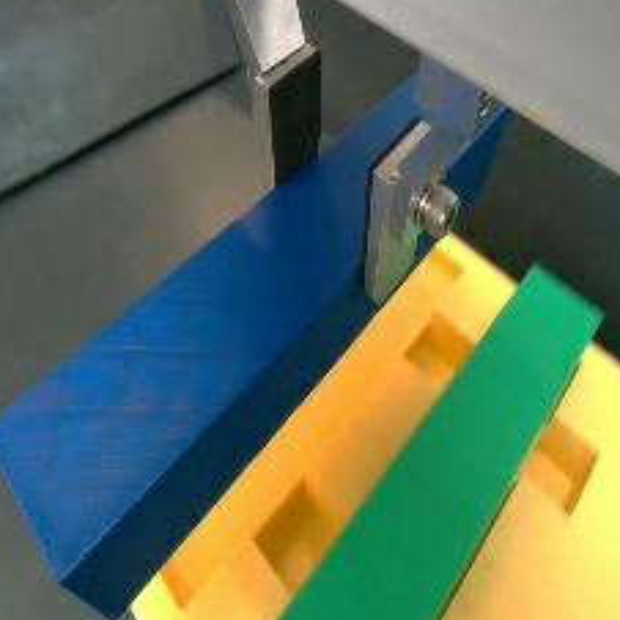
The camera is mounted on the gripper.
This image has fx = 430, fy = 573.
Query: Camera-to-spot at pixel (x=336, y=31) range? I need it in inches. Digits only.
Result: 14.8
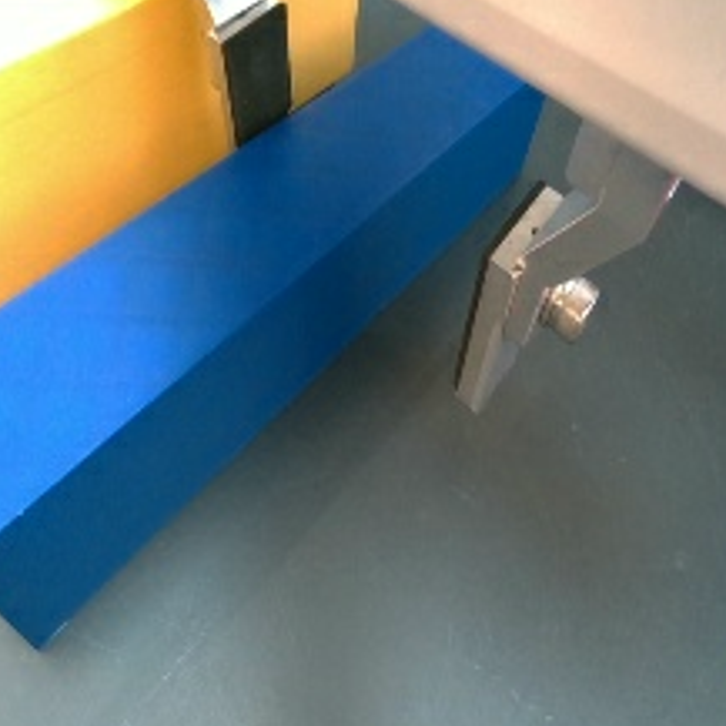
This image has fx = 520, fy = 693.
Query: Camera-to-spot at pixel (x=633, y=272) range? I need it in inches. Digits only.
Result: 7.5
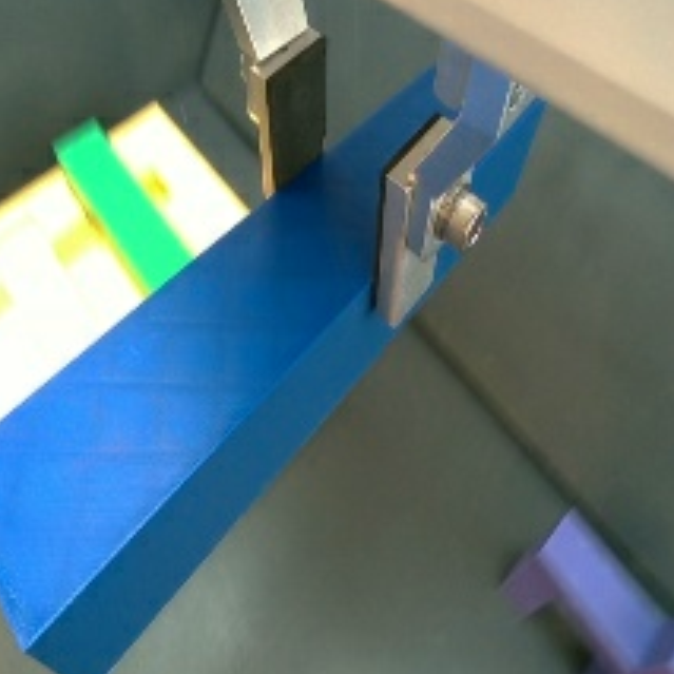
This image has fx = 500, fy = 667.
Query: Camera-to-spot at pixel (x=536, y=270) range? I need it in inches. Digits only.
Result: 14.8
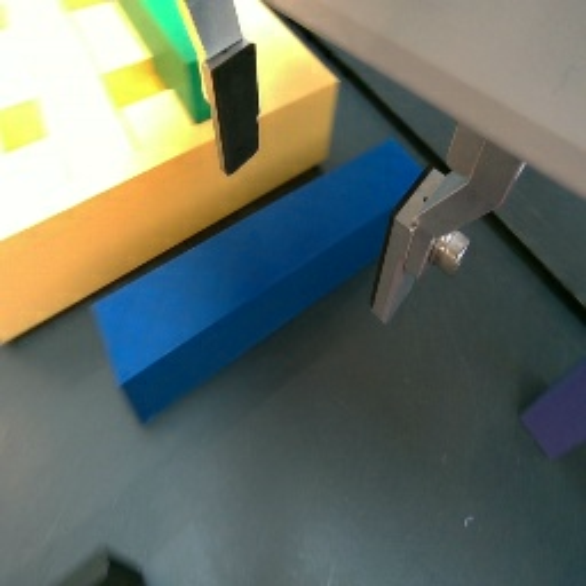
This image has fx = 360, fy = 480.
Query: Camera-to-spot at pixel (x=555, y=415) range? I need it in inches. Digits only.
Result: 7.0
